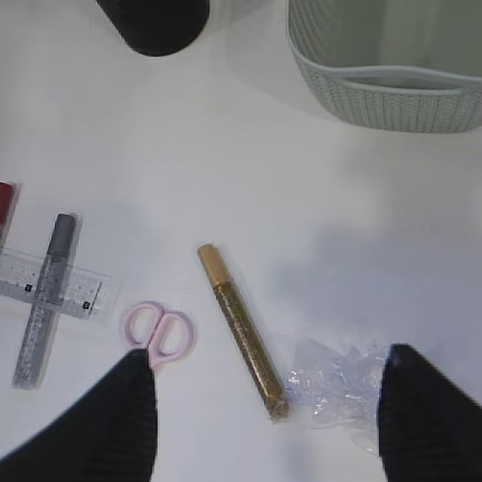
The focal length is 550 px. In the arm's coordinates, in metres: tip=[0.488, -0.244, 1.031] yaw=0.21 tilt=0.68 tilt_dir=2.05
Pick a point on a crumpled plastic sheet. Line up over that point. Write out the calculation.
Crumpled plastic sheet: pixel (339, 386)
Where the gripper would land: (336, 366)
Gap right in the picture ~ 0.001 m
Gap up in the picture ~ -0.013 m
Picture right, in the arm's axes = (cos(yaw), sin(yaw)) = (cos(0.21), sin(0.21)) = (0.978, 0.208)
Picture up, in the arm's axes = (-sin(yaw), cos(yaw)) = (-0.208, 0.978)
Move = gap right * picture right + gap up * picture up = 0.001 * (0.978, 0.208) + (-0.013) * (-0.208, 0.978) = (0.004, -0.013) m
Goal = tip + move = (0.488, -0.244) + (0.004, -0.013) = (0.492, -0.257) m
Distance to move = sqrt(0.004**2 + (-0.013)**2) = 0.014 m
Lined up before moving (within 0.02 m)? 0.014 < 0.02, so yes
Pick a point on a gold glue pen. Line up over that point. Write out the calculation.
Gold glue pen: pixel (241, 331)
Where the gripper would land: (336, 366)
Gap right in the picture ~ -0.061 m
Gap up in the picture ~ 0.023 m
Picture right, in the arm's axes = (cos(yaw), sin(yaw)) = (cos(0.21), sin(0.21)) = (0.978, 0.208)
Picture up, in the arm's axes = (-sin(yaw), cos(yaw)) = (-0.208, 0.978)
Move = gap right * picture right + gap up * picture up = -0.061 * (0.978, 0.208) + 0.023 * (-0.208, 0.978) = (-0.064, 0.010) m
Goal = tip + move = (0.488, -0.244) + (-0.064, 0.010) = (0.424, -0.234) m
Distance to move = sqrt((-0.064)**2 + 0.010**2) = 0.065 m
Lined up before moving (within 0.02 m)? 0.065 >= 0.02, so no
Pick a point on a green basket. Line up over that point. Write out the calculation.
Green basket: pixel (419, 50)
Where the gripper would land: (336, 366)
Gap right in the picture ~ 0.068 m
Gap up in the picture ~ 0.225 m
Picture right, in the arm's axes = (cos(yaw), sin(yaw)) = (cos(0.21), sin(0.21)) = (0.978, 0.208)
Picture up, in the arm's axes = (-sin(yaw), cos(yaw)) = (-0.208, 0.978)
Move = gap right * picture right + gap up * picture up = 0.068 * (0.978, 0.208) + 0.225 * (-0.208, 0.978) = (0.020, 0.234) m
Goal = tip + move = (0.488, -0.244) + (0.020, 0.234) = (0.508, -0.010) m
Distance to move = sqrt(0.020**2 + 0.234**2) = 0.235 m
Lined up before moving (within 0.02 m)? 0.235 >= 0.02, so no
